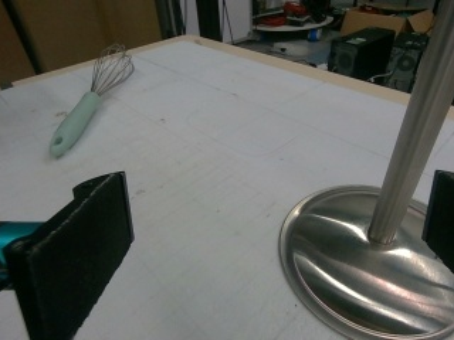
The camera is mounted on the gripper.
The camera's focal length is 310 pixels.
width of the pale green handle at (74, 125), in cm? roughly 2.6 cm
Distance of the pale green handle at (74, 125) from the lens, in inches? roughly 14.7 in
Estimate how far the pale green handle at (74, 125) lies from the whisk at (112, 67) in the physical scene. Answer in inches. roughly 10.1 in
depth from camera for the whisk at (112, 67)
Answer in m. roughly 0.583 m
